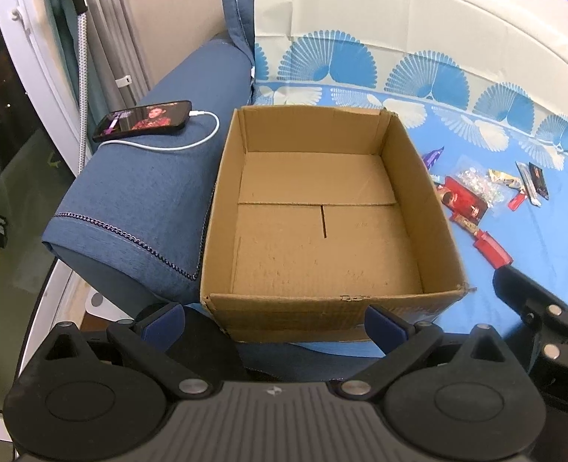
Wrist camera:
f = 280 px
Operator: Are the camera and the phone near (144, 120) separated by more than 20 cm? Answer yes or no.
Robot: yes
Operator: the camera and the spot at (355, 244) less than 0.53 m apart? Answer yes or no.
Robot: yes
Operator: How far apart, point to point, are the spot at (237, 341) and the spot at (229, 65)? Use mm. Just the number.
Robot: 587
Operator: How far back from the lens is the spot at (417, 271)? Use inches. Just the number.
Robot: 14.6
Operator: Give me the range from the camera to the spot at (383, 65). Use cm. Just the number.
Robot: 63.1
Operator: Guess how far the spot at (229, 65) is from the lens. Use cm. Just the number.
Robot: 56.3
